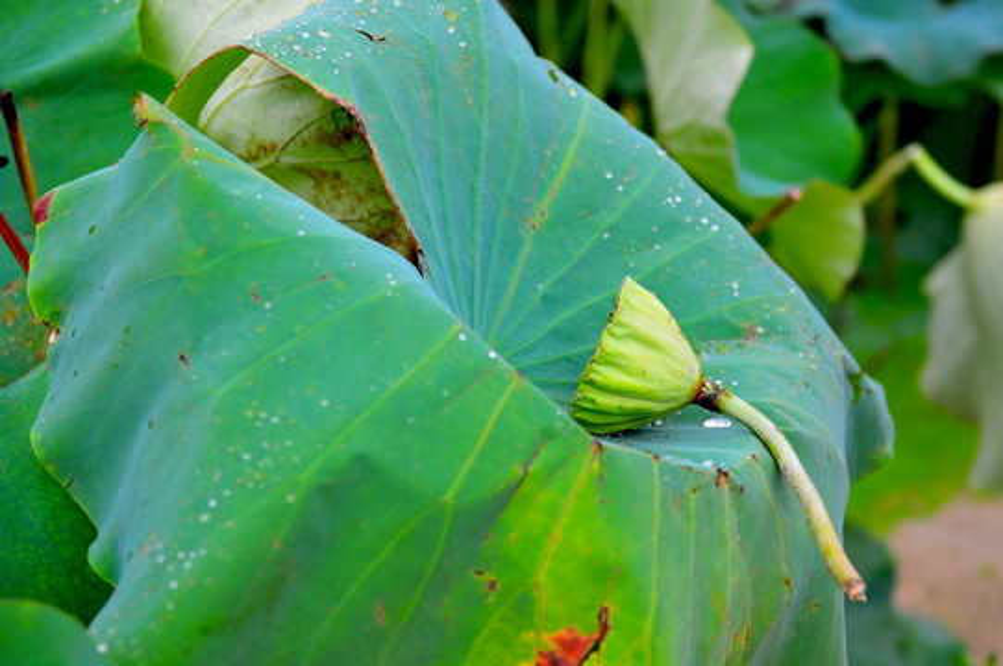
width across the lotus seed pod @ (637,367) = 8cm
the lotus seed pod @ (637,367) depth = 87cm
